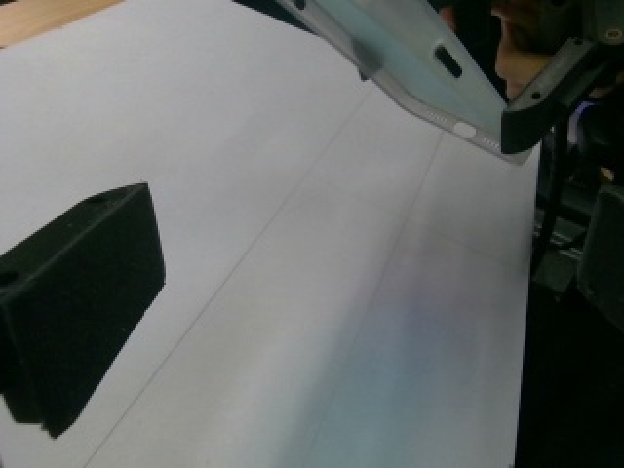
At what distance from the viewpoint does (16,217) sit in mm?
284

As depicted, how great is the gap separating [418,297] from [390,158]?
0.15 metres

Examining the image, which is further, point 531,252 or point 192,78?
point 192,78

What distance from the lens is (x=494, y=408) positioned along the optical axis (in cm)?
25.0

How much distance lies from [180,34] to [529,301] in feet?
1.46

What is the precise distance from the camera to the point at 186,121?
378mm

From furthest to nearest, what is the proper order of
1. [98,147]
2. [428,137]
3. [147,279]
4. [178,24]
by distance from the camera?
1. [178,24]
2. [428,137]
3. [98,147]
4. [147,279]

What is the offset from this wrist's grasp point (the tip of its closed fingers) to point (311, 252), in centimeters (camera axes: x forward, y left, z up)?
(19.9, 1.3, -1.8)

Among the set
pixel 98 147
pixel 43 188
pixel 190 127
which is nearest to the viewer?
pixel 43 188

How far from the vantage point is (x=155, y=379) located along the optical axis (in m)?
0.23

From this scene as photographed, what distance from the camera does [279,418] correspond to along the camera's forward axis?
0.23 metres

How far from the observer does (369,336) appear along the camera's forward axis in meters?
0.27

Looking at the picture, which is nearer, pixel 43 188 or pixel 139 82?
pixel 43 188

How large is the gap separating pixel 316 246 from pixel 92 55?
0.978ft

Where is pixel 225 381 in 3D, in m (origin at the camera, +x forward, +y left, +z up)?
(0.237, 0.047, -0.081)

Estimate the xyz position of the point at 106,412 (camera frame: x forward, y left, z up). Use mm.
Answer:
(217, 102, -89)

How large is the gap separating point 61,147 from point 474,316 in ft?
1.09

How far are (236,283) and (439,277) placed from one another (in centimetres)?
14.7

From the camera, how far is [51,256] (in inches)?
2.52

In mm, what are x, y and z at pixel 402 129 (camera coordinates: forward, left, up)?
(431, -94, 108)

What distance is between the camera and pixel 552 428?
0.819 ft

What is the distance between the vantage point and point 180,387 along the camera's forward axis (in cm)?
23.1

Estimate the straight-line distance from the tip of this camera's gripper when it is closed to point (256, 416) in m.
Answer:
0.16

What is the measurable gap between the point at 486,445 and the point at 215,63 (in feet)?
1.37

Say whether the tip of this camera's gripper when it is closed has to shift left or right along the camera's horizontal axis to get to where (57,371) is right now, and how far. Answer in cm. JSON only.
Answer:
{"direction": "left", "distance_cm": 4.9}

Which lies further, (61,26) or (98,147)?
(61,26)

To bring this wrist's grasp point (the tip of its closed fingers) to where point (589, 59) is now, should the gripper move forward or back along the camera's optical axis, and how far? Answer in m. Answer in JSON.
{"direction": "forward", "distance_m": 0.036}
